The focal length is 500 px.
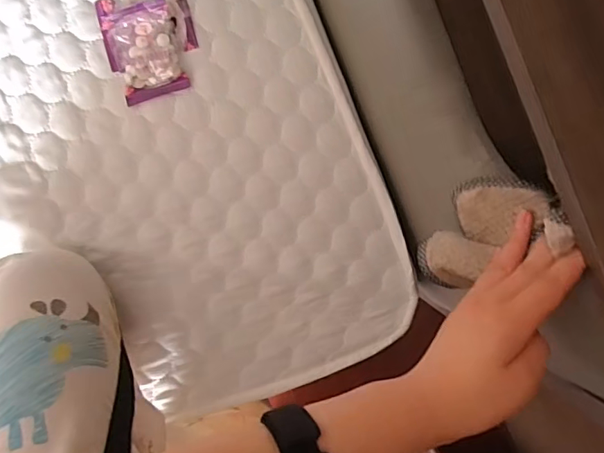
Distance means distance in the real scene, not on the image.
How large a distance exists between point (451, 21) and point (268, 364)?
0.383m

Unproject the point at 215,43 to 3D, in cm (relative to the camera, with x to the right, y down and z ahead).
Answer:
(-9.2, -19.4, 51.6)

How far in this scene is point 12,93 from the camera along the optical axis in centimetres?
50.2

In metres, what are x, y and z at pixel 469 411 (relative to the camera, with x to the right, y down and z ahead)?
(0.095, 0.105, 0.295)

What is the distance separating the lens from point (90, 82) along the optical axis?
0.509 m

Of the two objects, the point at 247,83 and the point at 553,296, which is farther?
the point at 247,83

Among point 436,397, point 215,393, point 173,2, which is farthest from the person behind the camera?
point 215,393

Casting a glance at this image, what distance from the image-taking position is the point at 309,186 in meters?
0.538

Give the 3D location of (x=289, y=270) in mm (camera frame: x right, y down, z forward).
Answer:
(-15, 48, 547)

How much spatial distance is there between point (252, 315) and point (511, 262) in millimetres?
290

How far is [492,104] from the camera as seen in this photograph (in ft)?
1.269

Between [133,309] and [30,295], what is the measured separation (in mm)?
129

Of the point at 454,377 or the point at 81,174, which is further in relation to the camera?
the point at 81,174

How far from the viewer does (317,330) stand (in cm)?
55.5

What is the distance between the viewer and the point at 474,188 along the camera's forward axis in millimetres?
386

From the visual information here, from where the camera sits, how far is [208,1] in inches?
20.13

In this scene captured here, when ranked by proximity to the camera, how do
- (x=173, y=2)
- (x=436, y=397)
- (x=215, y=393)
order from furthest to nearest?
(x=215, y=393)
(x=173, y=2)
(x=436, y=397)

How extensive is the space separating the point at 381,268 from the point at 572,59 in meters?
0.311

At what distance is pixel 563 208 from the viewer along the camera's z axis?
314 mm

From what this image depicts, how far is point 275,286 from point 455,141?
24.9cm

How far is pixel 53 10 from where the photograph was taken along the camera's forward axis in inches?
19.61

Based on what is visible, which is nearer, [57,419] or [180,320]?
[57,419]

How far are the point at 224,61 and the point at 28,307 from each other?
30.3 centimetres
